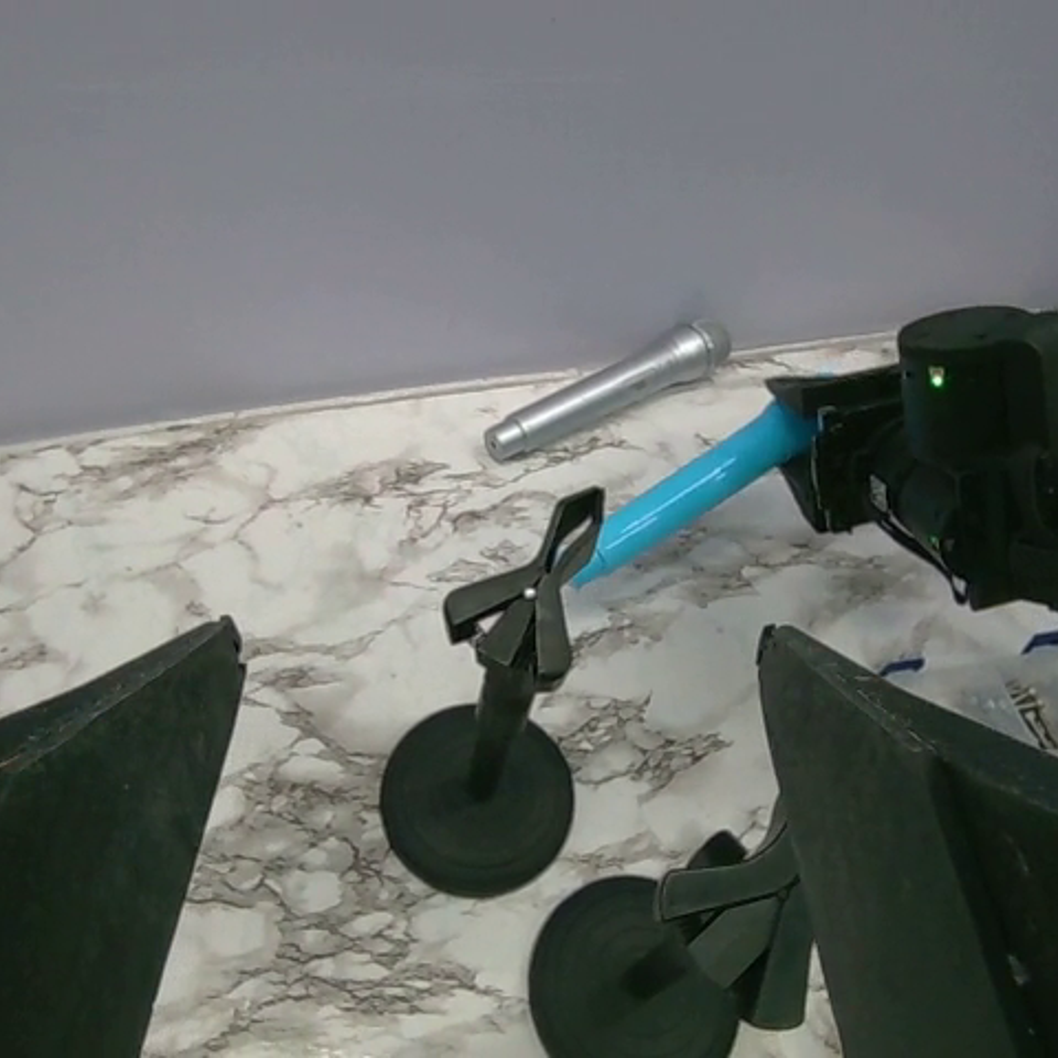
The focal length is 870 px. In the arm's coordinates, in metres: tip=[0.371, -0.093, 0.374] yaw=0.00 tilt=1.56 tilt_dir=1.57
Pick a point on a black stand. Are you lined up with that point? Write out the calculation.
Black stand: at (477, 783)
Where the gripper would land, going straight down: (418, 1028)
Error right in the image ~ 0.021 m
Error up in the image ~ 0.113 m
Image right, in the arm's axes = (cos(yaw), sin(yaw)) = (cos(0.00), sin(0.00)) = (1.000, 0.000)
Image up, in the arm's axes = (-sin(yaw), cos(yaw)) = (0.000, 1.000)
Move = error right * image right + error up * image up = 0.021 * (1.000, 0.000) + 0.113 * (0.000, 1.000) = (0.021, 0.113) m
New position = tip + move = (0.371, -0.093) + (0.021, 0.113) = (0.392, 0.020) m
Length of the move = sqrt(0.021**2 + 0.113**2) = 0.115 m
Lined up (within 0.02 m)? 0.115 >= 0.02, so no
